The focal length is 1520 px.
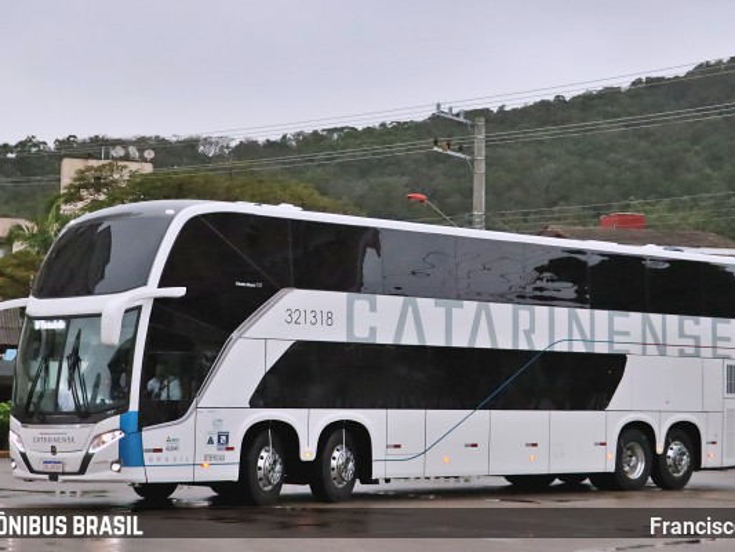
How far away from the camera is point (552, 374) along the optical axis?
85.7 feet

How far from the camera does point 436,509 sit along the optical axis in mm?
21495

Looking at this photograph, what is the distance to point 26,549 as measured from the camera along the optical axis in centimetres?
1426

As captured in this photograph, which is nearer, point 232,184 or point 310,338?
point 310,338

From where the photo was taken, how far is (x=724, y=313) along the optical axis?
95.6ft

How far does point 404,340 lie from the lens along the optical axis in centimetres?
2378

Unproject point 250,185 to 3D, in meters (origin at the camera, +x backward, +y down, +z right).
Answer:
(-64.65, -3.84, -4.99)

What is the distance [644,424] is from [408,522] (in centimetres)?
1019

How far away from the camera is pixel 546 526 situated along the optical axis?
61.9ft

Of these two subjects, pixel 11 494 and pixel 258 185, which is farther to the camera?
pixel 258 185

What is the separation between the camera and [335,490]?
22612 millimetres

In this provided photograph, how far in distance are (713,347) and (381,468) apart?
8.70 metres

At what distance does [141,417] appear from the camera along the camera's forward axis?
2019 cm

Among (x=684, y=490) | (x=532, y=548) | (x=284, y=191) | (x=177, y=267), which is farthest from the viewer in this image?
(x=284, y=191)

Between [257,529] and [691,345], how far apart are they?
1356 centimetres

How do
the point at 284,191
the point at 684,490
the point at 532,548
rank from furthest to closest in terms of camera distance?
the point at 284,191
the point at 684,490
the point at 532,548

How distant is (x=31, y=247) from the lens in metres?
69.8

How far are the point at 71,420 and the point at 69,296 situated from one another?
1811 mm

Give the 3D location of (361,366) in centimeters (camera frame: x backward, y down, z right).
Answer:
(-2319, 138, -8)

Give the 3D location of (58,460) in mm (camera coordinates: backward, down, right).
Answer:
(-20255, 2453, -4115)

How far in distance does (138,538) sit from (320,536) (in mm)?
2056

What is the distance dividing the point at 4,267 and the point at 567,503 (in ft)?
167

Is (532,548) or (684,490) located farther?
(684,490)
